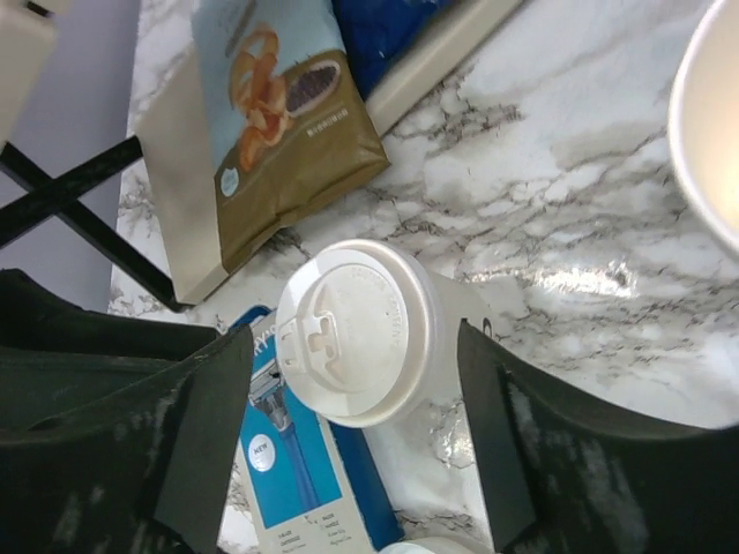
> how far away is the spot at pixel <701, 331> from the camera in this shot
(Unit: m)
0.225 meters.
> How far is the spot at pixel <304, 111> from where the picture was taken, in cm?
31.4 centimeters.
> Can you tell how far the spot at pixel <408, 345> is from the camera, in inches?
7.5 inches.
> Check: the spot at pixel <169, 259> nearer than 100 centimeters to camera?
Yes.
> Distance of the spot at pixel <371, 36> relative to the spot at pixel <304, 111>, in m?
0.067 meters.
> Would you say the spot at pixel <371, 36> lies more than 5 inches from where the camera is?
Yes.
